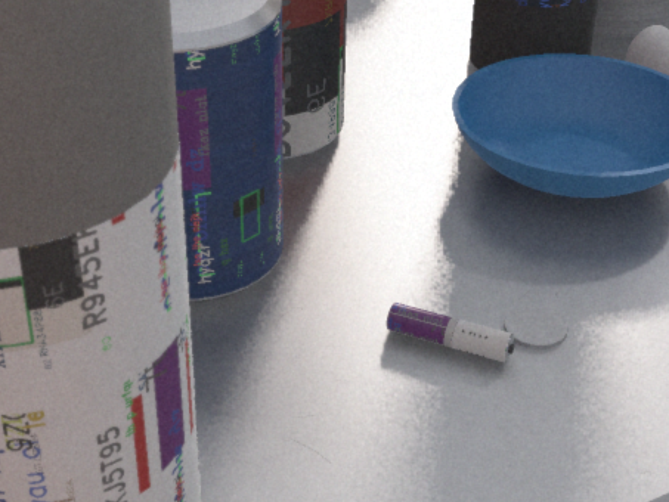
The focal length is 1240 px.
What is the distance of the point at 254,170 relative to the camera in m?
0.440

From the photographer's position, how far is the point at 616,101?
0.573 m

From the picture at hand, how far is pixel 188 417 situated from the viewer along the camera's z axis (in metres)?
0.291

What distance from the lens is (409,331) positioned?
1.455ft

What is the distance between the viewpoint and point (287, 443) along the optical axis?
40.1 centimetres

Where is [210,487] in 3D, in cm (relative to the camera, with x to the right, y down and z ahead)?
(-3.9, 7.4, 38.4)

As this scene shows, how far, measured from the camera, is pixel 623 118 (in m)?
0.569

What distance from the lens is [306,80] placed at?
52.7cm

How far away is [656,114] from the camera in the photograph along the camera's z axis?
56.1 centimetres

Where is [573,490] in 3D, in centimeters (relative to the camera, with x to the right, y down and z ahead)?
(7.4, 7.4, 38.8)

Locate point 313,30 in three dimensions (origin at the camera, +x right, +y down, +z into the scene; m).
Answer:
(-0.009, -0.092, 0.516)

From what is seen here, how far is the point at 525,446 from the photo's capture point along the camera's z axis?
40.4 centimetres
